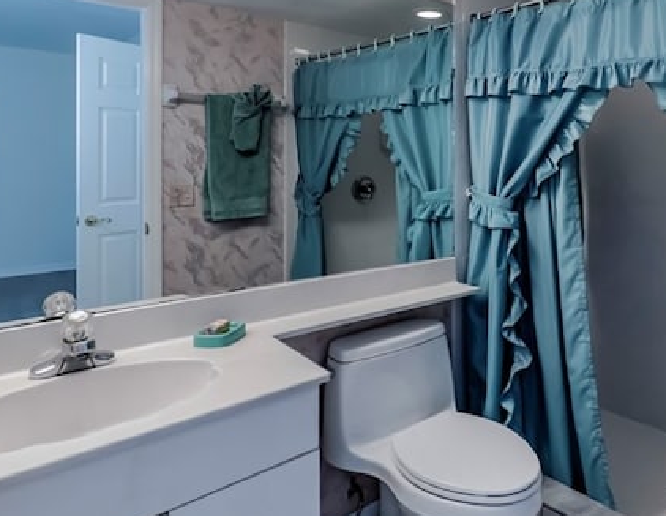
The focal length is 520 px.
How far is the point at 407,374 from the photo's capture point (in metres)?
1.79

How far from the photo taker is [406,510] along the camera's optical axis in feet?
4.92

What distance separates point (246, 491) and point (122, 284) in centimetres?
63

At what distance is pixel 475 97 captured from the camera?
203cm

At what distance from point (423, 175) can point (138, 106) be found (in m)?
1.13

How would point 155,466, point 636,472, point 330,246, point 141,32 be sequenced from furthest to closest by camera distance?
point 636,472 → point 330,246 → point 141,32 → point 155,466

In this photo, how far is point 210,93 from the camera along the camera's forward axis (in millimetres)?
1527

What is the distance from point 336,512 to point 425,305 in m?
0.80

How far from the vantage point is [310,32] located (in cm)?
171

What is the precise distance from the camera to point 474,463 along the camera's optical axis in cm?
151

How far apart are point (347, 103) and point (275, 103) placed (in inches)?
12.8

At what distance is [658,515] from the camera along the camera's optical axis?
1.99 meters

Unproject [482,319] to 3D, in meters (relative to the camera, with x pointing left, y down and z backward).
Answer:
(-0.61, 0.25, -2.14)

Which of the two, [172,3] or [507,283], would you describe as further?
[507,283]

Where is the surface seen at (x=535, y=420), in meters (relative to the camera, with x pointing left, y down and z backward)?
(-0.80, 0.64, -2.10)

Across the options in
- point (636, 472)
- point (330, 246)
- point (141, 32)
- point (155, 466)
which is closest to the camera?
point (155, 466)

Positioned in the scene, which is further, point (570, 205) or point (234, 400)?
point (570, 205)

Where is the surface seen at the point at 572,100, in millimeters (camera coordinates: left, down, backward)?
(-826, -548, -1745)

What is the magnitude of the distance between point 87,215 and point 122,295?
234 mm

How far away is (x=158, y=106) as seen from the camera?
57.0 inches

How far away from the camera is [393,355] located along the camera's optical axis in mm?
1757

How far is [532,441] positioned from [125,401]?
1585 millimetres

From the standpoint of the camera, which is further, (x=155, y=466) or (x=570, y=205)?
(x=570, y=205)
